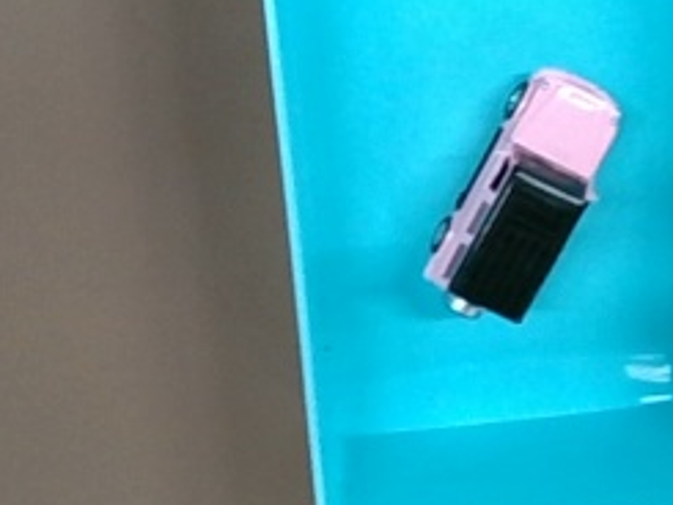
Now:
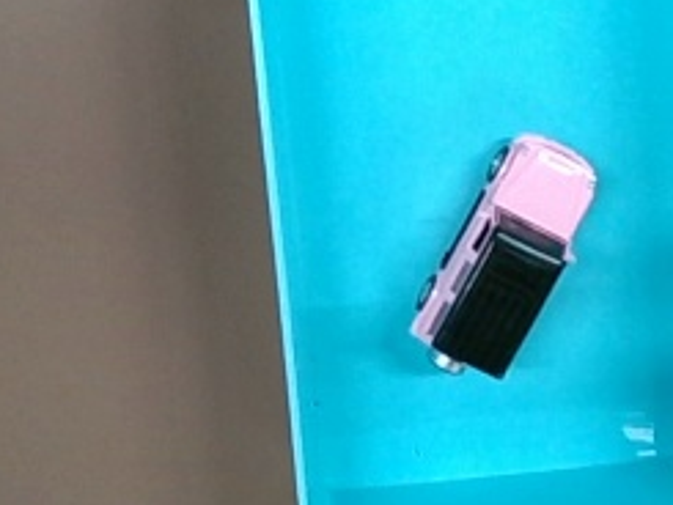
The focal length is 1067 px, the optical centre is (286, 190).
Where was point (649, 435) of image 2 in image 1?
[670, 377]
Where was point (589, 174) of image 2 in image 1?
[611, 109]
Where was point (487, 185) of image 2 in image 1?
[505, 122]
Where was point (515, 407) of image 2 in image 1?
[533, 351]
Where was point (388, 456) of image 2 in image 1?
[401, 403]
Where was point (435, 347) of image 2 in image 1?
[451, 290]
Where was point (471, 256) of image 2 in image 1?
[488, 196]
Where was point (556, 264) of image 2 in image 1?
[577, 204]
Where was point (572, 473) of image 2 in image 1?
[591, 418]
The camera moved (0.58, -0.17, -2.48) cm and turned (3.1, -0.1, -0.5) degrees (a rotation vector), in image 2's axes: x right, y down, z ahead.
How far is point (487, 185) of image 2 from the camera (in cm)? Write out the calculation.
In image 1: (505, 122)
Lens distortion: small
Without the rotation = (505, 122) rotated by (-3.1, 0.1, 0.5) degrees = (507, 182)
Disparity in x = 507 − 487 = 20 px
Pixels from centre = 507 − 286 = 221 px
Depth = (focal length × move right − pixels from centre × move ahead) ÷ disparity = (1067 × 0.58 − 221 × (-2.48)) ÷ 20 = (618.86 − (-548.08)) ÷ 20 = 1166.94 ÷ 20 = 58.3 cm
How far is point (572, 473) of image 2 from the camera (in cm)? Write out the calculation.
In image 1: (591, 418)
Lens distortion: small
Without the rotation = (591, 418) rotated by (-3.1, 0.1, 0.5) degrees = (595, 482)
Disparity in x = 595 − 572 = 23 px
Pixels from centre = 595 − 286 = 309 px
Depth = (focal length × move right − pixels from centre × move ahead) ÷ disparity = (1067 × 0.58 − 309 × (-2.48)) ÷ 23 = (618.86 − (-766.32)) ÷ 23 = 1385.18 ÷ 23 = 60.2 cm
